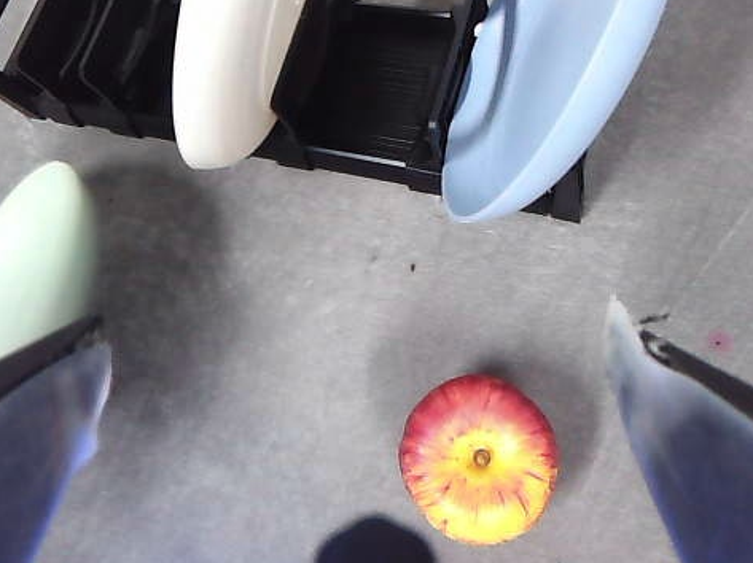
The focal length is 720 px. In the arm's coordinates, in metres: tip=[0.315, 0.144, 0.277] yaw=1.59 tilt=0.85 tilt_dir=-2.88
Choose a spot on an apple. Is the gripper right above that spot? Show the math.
Apple: at (479, 458)
Going straight down, the gripper lands at: (480, 453)
Offset right in the picture ≈ 0.000 m
Offset up in the picture ≈ -0.002 m
Picture right, in the arm's axes = (cos(yaw), sin(yaw)) = (cos(1.59), sin(1.59)) = (-0.019, 1.000)
Picture up, in the arm's axes = (-sin(yaw), cos(yaw)) = (-1.000, -0.019)
Move = offset right * picture right + offset up * picture up = 0.000 * (-0.019, 1.000) + (-0.002) * (-1.000, -0.019) = (0.002, 0.000) m
Goal = tip + move = (0.315, 0.144) + (0.002, 0.000) = (0.317, 0.144) m
Distance to move = sqrt(0.002^2 + 0.000^2) = 0.002 m
Lined up (within 0.02 m)? 0.002 < 0.02, so yes
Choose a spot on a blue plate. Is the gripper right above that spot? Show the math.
Blue plate: at (567, 26)
Going straight down, the gripper lands at: (480, 453)
Offset right in the picture ≈ 0.057 m
Offset up in the picture ≈ 0.199 m
Picture right, in the arm's axes = (cos(yaw), sin(yaw)) = (cos(1.59), sin(1.59)) = (-0.019, 1.000)
Picture up, in the arm's axes = (-sin(yaw), cos(yaw)) = (-1.000, -0.019)
Move = offset right * picture right + offset up * picture up = 0.057 * (-0.019, 1.000) + 0.199 * (-1.000, -0.019) = (-0.200, 0.053) m
Goal = tip + move = (0.315, 0.144) + (-0.200, 0.053) = (0.115, 0.197) m
Distance to move = sqrt((-0.200)^2 + 0.053^2) = 0.207 m
Lined up (within 0.02 m)? 0.207 >= 0.02, so no
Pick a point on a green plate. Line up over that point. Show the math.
Green plate: at (10, 279)
Going straight down, the gripper lands at: (480, 453)
Offset right in the picture ≈ -0.255 m
Offset up in the picture ≈ 0.096 m
Picture right, in the arm's axes = (cos(yaw), sin(yaw)) = (cos(1.59), sin(1.59)) = (-0.019, 1.000)
Picture up, in the arm's axes = (-sin(yaw), cos(yaw)) = (-1.000, -0.019)
Move = offset right * picture right + offset up * picture up = -0.255 * (-0.019, 1.000) + 0.096 * (-1.000, -0.019) = (-0.091, -0.257) m
Goal = tip + move = (0.315, 0.144) + (-0.091, -0.257) = (0.224, -0.113) m
Distance to move = sqrt((-0.091)^2 + (-0.257)^2) = 0.273 m
Already lined up (within 0.02 m)? 0.273 >= 0.02, so no
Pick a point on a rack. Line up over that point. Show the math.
Rack: at (368, 88)
Going straight down, the gripper lands at: (480, 453)
Offset right in the picture ≈ -0.062 m
Offset up in the picture ≈ 0.224 m
Picture right, in the arm's axes = (cos(yaw), sin(yaw)) = (cos(1.59), sin(1.59)) = (-0.019, 1.000)
Picture up, in the arm's axes = (-sin(yaw), cos(yaw)) = (-1.000, -0.019)
Move = offset right * picture right + offset up * picture up = -0.062 * (-0.019, 1.000) + 0.224 * (-1.000, -0.019) = (-0.223, -0.066) m
Goal = tip + move = (0.315, 0.144) + (-0.223, -0.066) = (0.092, 0.078) m
Distance to move = sqrt((-0.223)^2 + (-0.066)^2) = 0.233 m
Already lined up (within 0.02 m)? 0.233 >= 0.02, so no
